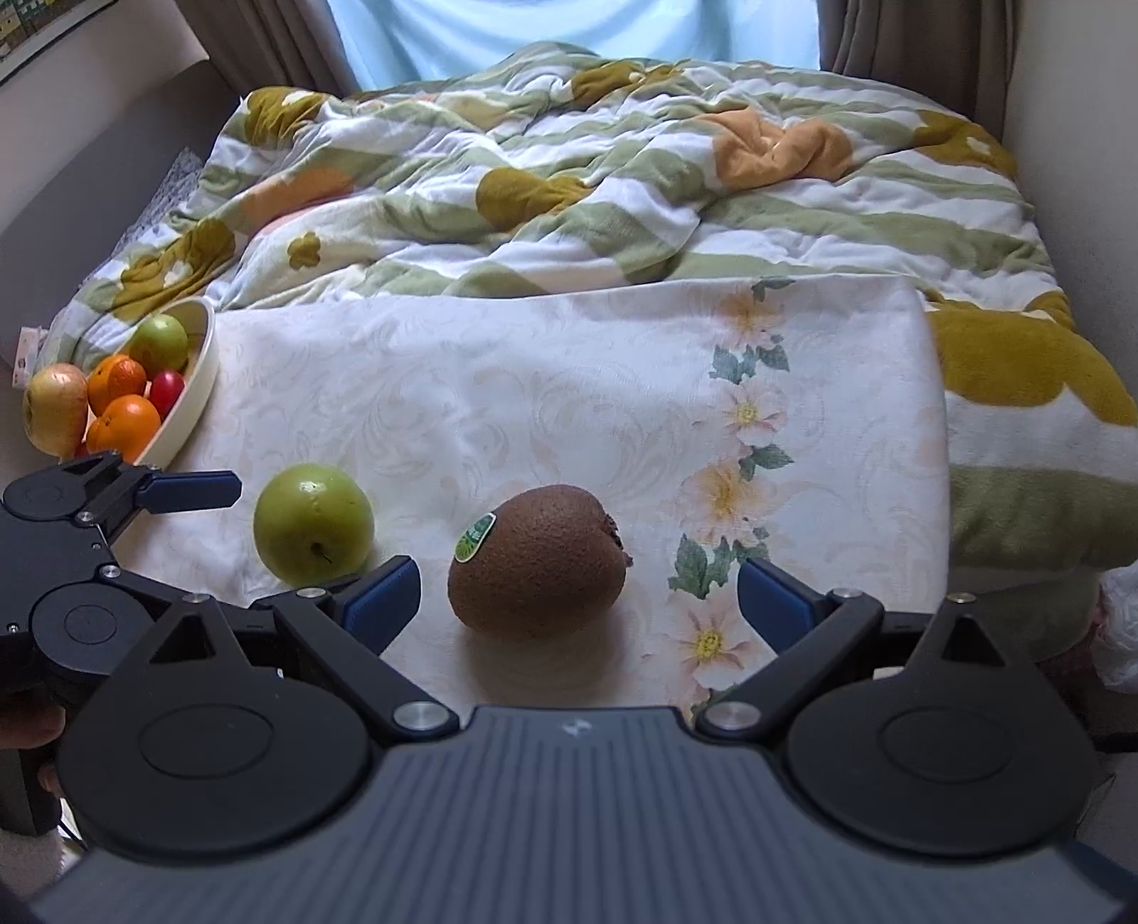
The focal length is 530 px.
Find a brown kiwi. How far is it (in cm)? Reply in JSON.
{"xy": [537, 560], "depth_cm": 16.0}
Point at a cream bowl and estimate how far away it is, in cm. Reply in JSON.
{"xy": [192, 399], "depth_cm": 27.3}
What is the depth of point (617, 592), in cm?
16.5
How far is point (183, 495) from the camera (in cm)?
19.1
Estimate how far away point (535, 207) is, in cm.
59.9
